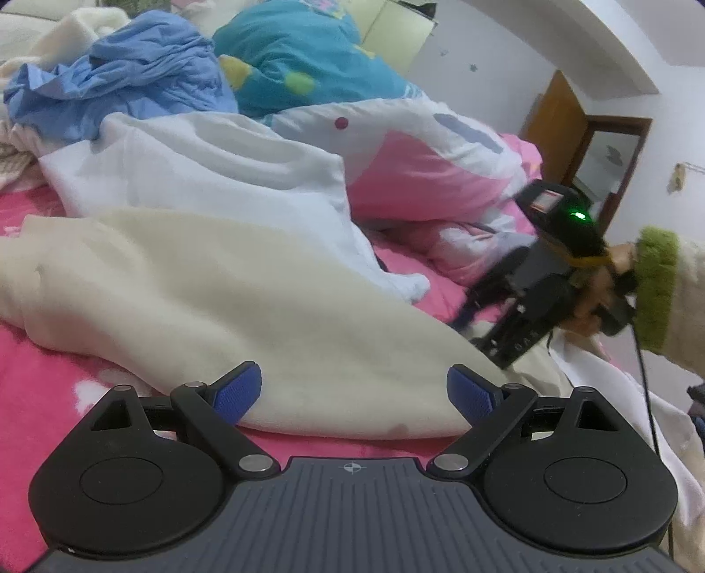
camera proximity the white garment near (212, 172) vs the teal quilt near (300, 57): The white garment
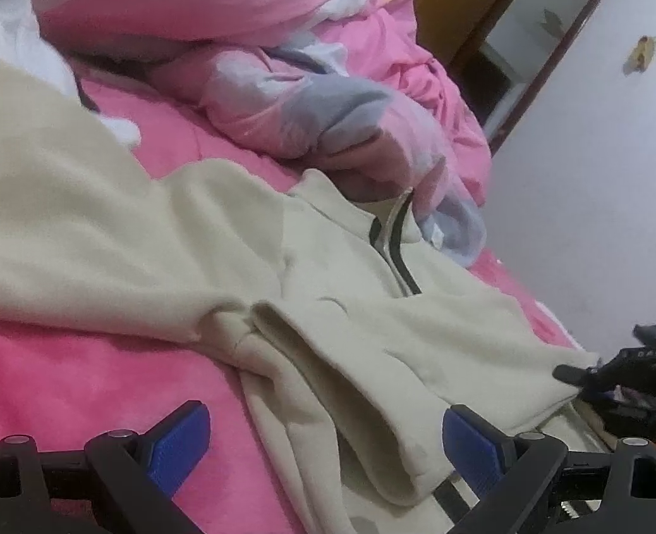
camera proximity point (33, 238) vs the rumpled quilt near (299, 93): Point (33, 238)
